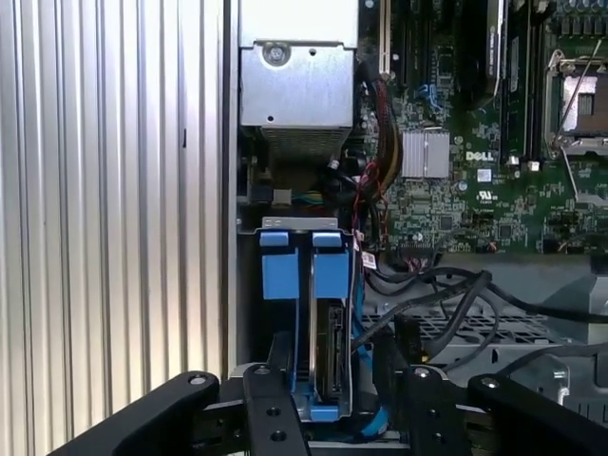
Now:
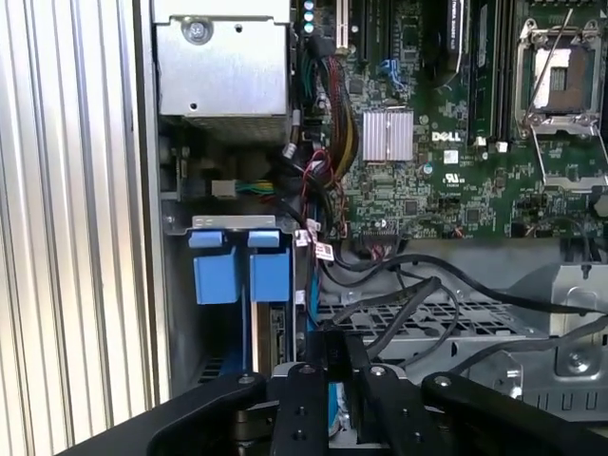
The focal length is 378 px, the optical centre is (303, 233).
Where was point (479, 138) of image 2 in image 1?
[512, 157]
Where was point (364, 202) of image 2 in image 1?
[401, 217]
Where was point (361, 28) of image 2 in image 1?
[401, 56]
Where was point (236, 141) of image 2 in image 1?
[288, 155]
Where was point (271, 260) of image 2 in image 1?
[332, 259]
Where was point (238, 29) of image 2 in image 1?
[312, 53]
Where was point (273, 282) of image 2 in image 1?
[333, 280]
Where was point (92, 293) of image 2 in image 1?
[139, 297]
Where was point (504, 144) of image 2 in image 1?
[536, 164]
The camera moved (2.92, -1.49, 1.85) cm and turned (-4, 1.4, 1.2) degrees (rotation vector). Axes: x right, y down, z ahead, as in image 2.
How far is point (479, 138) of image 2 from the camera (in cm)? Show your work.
Same point in image 1: (512, 157)
Lens distortion: small
Without the rotation = (512, 157) rotated by (4, -1.4, -1.2) degrees = (502, 126)
Disparity in x = 502 - 479 = 23 px
Pixels from centre = 502 - 303 = 199 px
Depth = (focal length · move right - pixels from centre · move ahead) / disparity = (378 · 2.92 - 199 · 1.85) / 23 = (1103.76 - 368.15) / 23 = 735.61 / 23 = 32.0 cm
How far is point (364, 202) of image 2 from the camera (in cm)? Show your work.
Same point in image 1: (401, 217)
Lens distortion: small
Without the rotation = (401, 217) rotated by (4, -1.4, -1.2) degrees = (391, 189)
Disparity in x = 391 - 364 = 27 px
Pixels from centre = 391 - 303 = 88 px
Depth = (focal length · move right - pixels from centre · move ahead) / disparity = (378 · 2.92 - 88 · 1.85) / 27 = (1103.76 - 162.8) / 27 = 940.96 / 27 = 34.9 cm
